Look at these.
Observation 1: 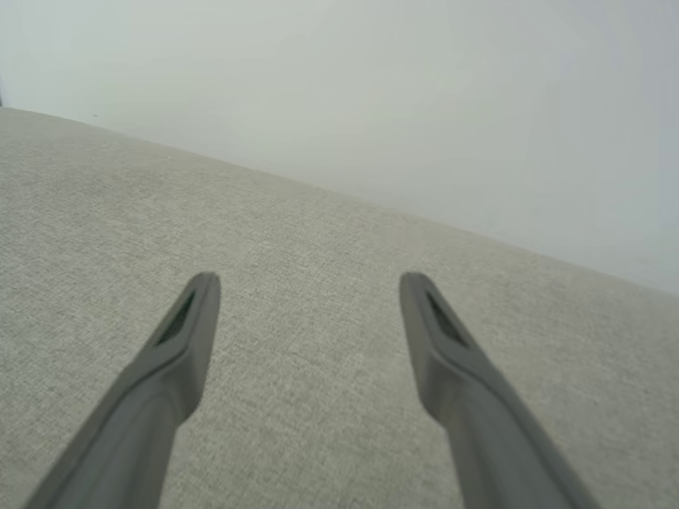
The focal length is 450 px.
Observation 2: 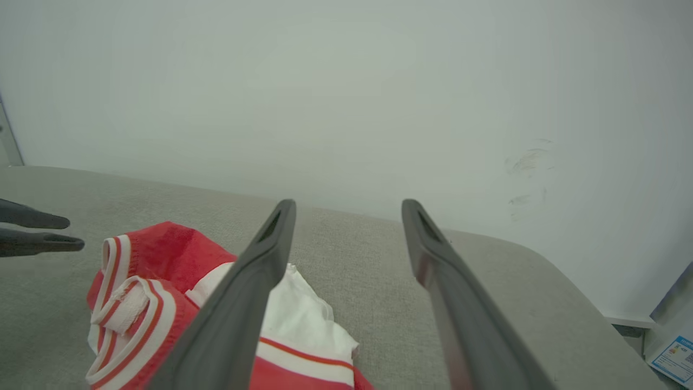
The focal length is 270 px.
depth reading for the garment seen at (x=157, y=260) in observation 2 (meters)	0.23
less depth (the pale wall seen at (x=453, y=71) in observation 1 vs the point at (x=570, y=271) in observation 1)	point at (x=570, y=271) in observation 1
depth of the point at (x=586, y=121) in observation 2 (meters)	0.54
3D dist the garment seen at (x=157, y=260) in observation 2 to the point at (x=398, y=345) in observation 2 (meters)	0.23
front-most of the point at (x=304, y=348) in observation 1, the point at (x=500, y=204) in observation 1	point at (x=304, y=348) in observation 1
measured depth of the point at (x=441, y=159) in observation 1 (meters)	0.50
